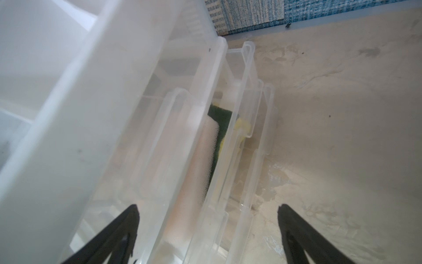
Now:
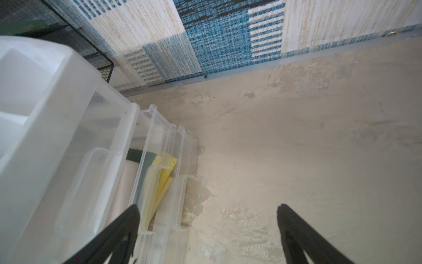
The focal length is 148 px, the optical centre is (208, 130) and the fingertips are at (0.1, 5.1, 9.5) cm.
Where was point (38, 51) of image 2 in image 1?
out of view
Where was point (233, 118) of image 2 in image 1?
[335, 84]
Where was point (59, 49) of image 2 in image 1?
out of view
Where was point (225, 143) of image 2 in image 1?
[317, 118]
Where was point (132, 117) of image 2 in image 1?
[220, 56]
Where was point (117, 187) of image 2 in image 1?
[196, 147]
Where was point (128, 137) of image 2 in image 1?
[213, 83]
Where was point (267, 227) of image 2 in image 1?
[384, 250]
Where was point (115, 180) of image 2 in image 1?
[195, 138]
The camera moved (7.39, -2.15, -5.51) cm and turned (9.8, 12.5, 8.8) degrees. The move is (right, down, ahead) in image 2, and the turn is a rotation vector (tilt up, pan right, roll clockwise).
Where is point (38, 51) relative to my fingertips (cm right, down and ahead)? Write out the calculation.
Match in image 1: out of view, so can't triangulate
Depth by eye ≈ 15.5 cm
Right of the camera ≈ -17.8 cm
Down from the camera ≈ -7.7 cm
From the fingertips = (right, down, depth) - fingertips = (-17.8, -7.7, 15.5) - (0.1, 5.1, 9.5) = (-17.9, -12.8, 6.0) cm
Would closing now pinch that exact spot? no
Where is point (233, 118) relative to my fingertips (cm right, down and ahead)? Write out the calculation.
Match in image 1: (335, 84)
Lens distortion: small
With the camera's turn undone = (335, 84) rotated by (-9.8, -12.5, -8.8) degrees = (278, 102)
Shift in x = 278 - 233 = 45 px
Pixels from centre = 278 - 208 = 70 px
Depth = (focal length × move right - pixels from centre × move ahead) / shift = (148 × 7.39 - 70 × (-5.51)) / 45 = (1093.72 - (-385.7)) / 45 = 1479.42 / 45 = 32.9 cm
Right of the camera ≈ 5.6 cm
Down from the camera ≈ -2.5 cm
From the fingertips = (right, down, depth) - fingertips = (5.6, -2.5, 32.9) - (0.1, 5.1, 9.5) = (5.5, -7.6, 23.4) cm
Would closing now pinch that exact spot? no
